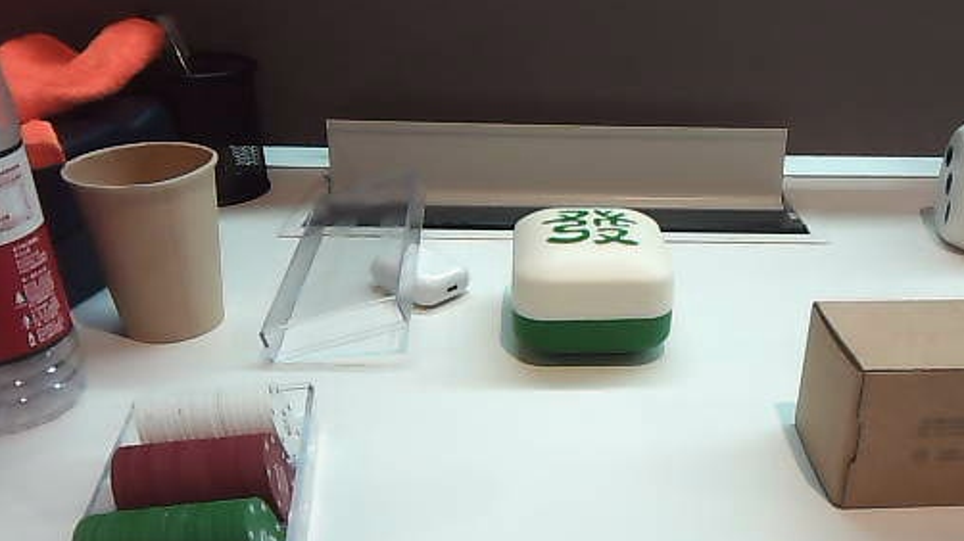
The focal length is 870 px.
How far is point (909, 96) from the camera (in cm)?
73.6
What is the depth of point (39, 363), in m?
0.396
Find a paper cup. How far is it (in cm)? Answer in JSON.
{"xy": [146, 196], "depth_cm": 43.5}
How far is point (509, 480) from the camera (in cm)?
38.0
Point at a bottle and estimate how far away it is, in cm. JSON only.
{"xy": [24, 359], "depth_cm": 39.0}
